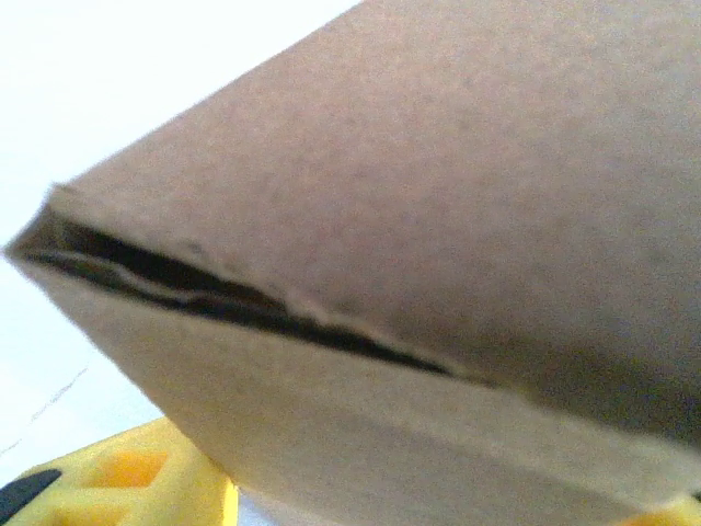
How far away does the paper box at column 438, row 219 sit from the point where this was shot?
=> approximately 4.8 centimeters
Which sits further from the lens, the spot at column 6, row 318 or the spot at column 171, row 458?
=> the spot at column 6, row 318
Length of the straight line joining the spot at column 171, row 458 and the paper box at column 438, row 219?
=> approximately 5.7 centimeters
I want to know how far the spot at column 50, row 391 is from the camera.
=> approximately 16.2 centimeters
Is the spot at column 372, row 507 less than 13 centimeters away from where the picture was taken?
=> yes
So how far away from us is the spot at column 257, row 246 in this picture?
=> approximately 4.7 centimeters
